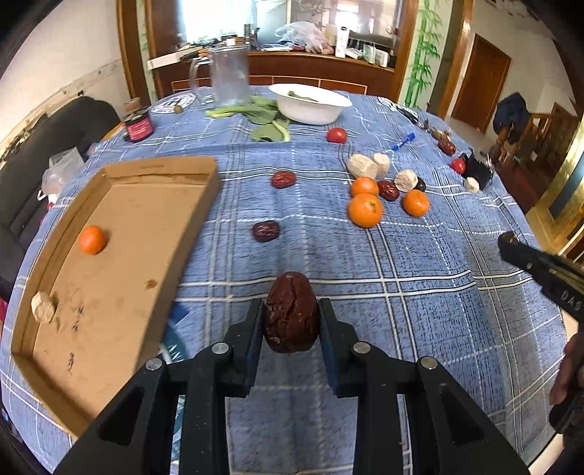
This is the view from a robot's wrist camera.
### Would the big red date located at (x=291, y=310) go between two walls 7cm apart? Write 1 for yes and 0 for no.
1

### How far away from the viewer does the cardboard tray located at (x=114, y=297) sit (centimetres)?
16.0cm.

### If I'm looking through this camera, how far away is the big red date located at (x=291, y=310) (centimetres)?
10.3cm.

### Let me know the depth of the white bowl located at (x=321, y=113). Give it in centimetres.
32.8cm.

